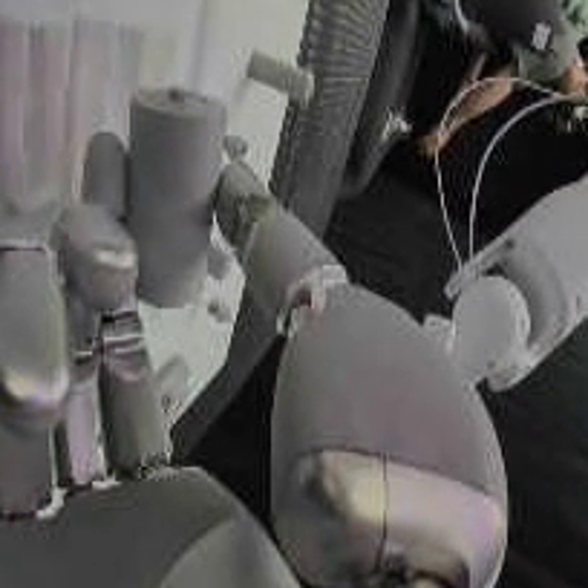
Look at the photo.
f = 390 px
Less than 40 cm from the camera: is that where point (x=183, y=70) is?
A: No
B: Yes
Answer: B
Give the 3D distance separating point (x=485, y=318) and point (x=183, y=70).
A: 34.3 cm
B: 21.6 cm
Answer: A
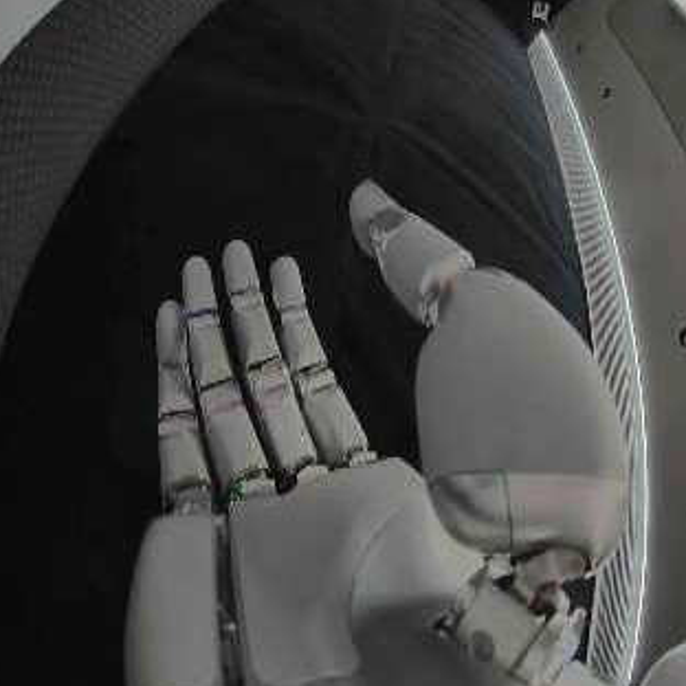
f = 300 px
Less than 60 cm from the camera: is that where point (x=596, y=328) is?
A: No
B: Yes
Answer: A
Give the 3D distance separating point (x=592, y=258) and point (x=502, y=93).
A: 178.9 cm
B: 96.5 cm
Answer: B
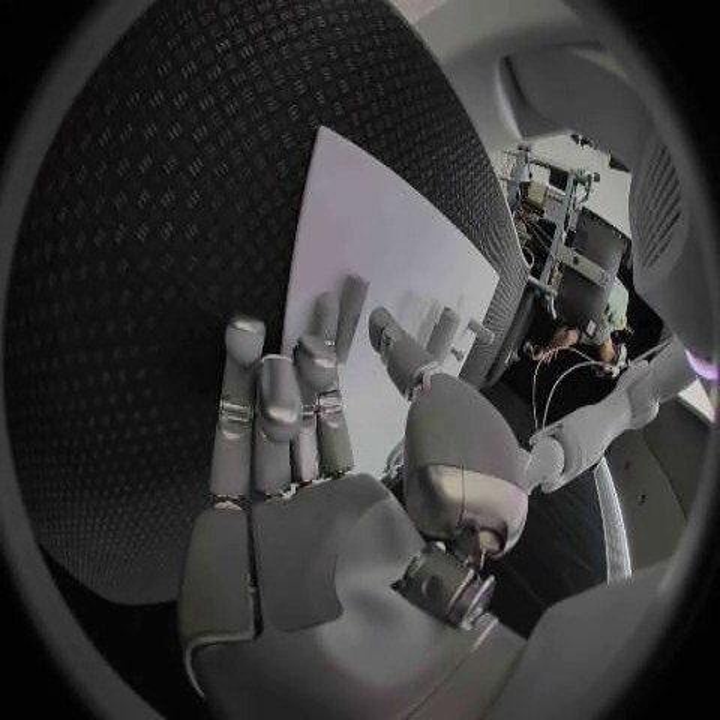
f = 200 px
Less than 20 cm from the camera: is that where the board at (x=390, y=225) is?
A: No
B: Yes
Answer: B
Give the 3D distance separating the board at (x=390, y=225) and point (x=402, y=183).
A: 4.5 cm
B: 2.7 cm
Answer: B
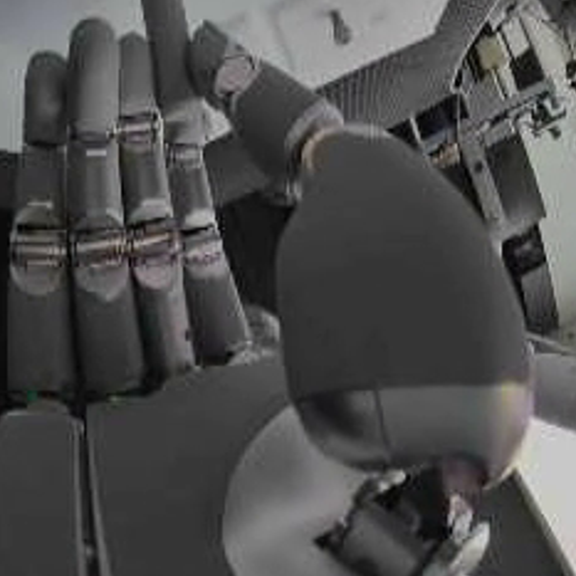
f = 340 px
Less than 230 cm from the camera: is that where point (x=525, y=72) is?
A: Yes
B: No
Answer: A
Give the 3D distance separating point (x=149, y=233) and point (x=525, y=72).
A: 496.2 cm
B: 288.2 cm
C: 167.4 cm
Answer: C
